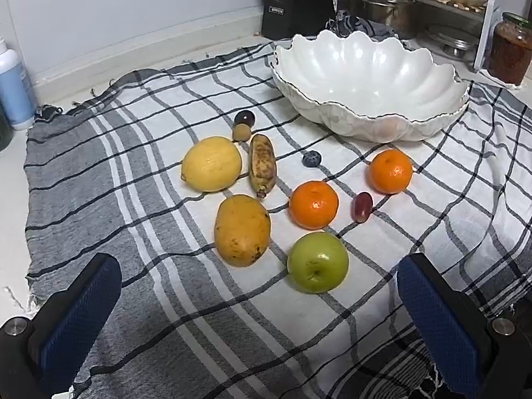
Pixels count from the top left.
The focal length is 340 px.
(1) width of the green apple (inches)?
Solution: About 1.8 inches across.
